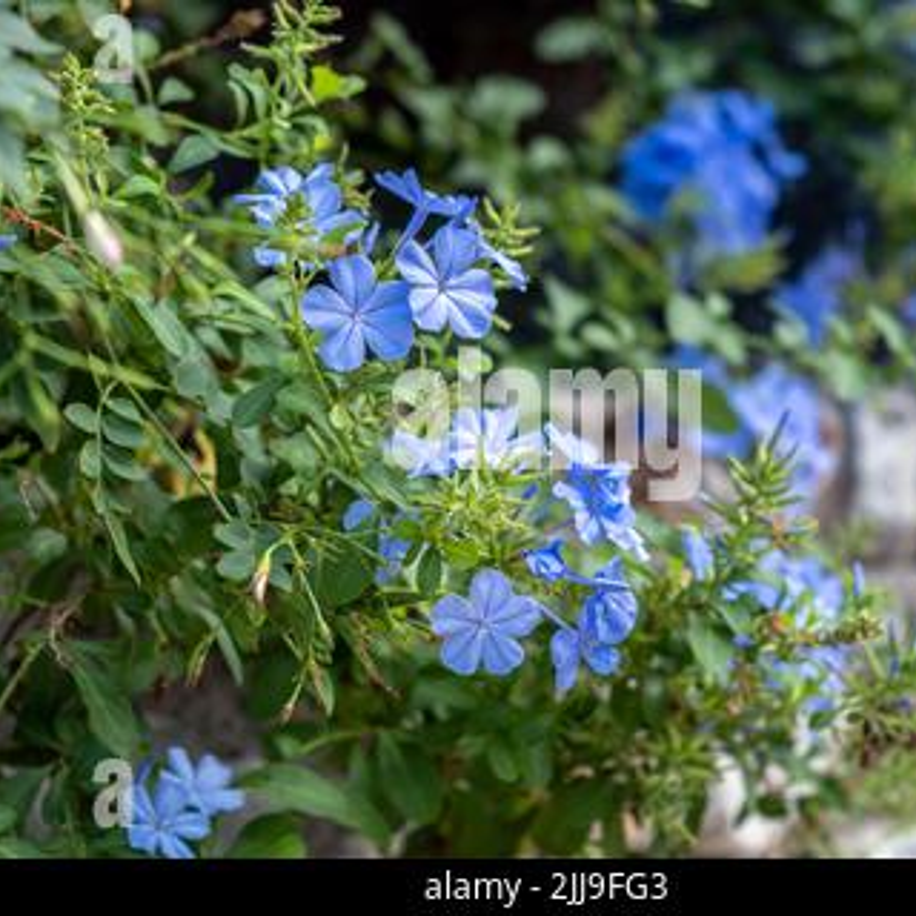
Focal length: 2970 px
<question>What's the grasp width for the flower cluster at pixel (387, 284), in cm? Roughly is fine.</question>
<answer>It measures about 6 cm.</answer>
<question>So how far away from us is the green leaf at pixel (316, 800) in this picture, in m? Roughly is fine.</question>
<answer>The depth is 0.75 m.</answer>
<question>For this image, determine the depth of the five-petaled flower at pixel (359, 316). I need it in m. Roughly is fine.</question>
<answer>Depth: 0.67 m.</answer>
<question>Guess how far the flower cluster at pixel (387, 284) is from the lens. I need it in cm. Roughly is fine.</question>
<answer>It's about 67 cm away.</answer>
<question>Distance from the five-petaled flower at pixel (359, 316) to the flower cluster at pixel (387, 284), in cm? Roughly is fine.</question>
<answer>My estimate is 1 cm.</answer>
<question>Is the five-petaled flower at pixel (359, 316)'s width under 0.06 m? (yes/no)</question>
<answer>Yes</answer>
